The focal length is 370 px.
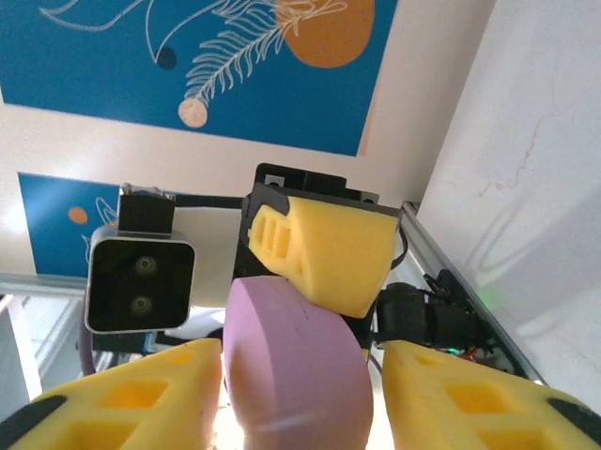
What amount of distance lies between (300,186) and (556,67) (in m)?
0.41

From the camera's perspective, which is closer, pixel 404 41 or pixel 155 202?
pixel 155 202

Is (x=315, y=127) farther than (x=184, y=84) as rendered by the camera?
Yes

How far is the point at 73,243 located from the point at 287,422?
830 mm

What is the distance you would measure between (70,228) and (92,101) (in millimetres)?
271

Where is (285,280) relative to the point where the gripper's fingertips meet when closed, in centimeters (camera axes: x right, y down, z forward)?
(-0.5, -1.8, 0.8)

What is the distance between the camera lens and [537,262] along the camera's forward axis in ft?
1.35

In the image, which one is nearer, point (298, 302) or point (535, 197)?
point (298, 302)

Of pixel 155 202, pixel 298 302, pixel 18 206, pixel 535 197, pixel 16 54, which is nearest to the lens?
pixel 298 302

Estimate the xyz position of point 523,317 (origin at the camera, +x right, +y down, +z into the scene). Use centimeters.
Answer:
(26.2, 10.9, 42.3)

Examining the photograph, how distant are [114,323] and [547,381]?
42.7 cm

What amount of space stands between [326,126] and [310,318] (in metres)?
0.62

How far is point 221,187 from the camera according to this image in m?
0.72

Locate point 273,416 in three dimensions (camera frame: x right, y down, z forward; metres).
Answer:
(-0.005, 0.038, 0.072)

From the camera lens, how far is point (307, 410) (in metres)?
0.07

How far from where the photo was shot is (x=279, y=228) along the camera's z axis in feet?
0.38

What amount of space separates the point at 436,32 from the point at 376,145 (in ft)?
0.69

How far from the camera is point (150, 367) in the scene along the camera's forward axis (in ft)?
0.24

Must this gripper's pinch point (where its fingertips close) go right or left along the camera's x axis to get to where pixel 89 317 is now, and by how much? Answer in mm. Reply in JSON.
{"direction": "left", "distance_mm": 86}

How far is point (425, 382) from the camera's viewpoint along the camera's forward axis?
6.8 centimetres

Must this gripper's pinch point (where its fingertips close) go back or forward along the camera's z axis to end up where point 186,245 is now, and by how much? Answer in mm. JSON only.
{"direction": "forward", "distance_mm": 67}

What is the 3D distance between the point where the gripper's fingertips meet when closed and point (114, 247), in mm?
97

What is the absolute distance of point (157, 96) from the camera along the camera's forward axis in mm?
627

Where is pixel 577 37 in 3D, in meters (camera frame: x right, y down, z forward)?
(0.303, -0.201, 0.395)

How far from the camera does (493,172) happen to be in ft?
1.65

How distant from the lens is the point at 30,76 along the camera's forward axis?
60.0 cm

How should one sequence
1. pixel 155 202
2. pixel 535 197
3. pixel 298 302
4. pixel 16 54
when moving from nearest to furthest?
pixel 298 302
pixel 155 202
pixel 535 197
pixel 16 54
